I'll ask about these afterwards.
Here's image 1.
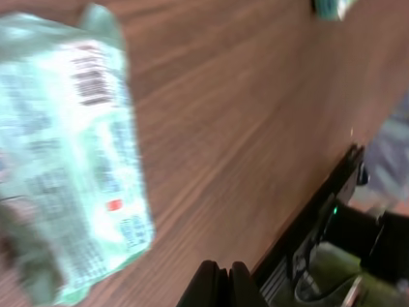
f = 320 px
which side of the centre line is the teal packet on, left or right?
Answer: left
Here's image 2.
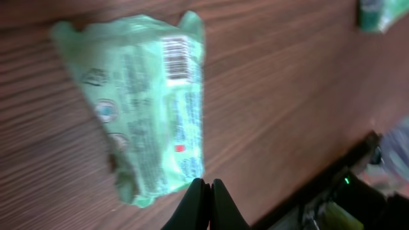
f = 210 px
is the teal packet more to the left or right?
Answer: right
